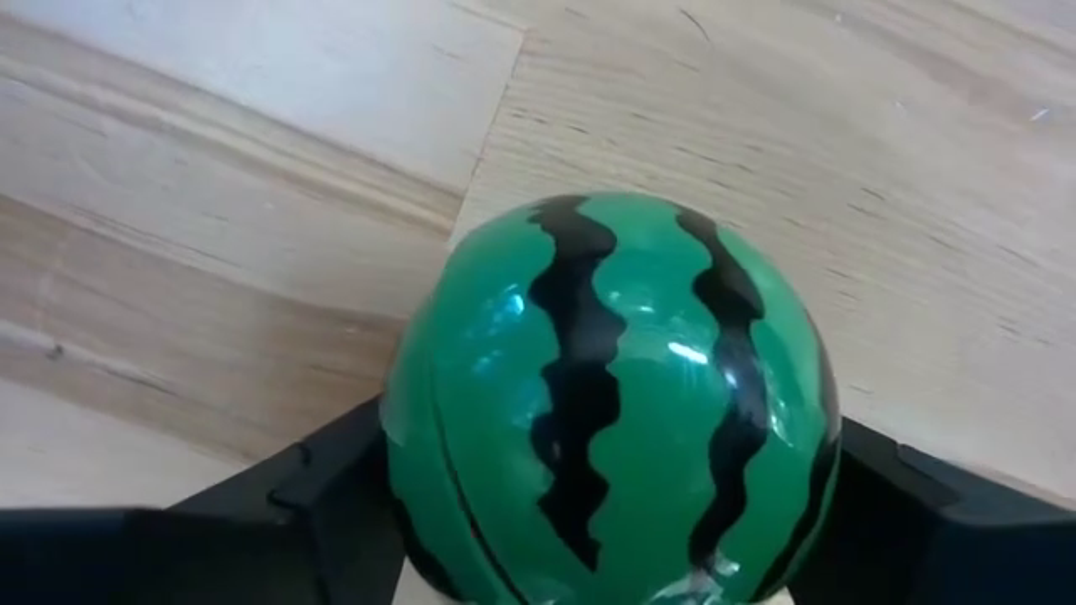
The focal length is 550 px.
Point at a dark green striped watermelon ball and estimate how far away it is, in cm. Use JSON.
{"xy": [611, 414], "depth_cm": 6.1}
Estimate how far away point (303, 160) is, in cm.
10.3
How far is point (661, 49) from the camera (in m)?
0.103
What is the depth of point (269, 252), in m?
0.106
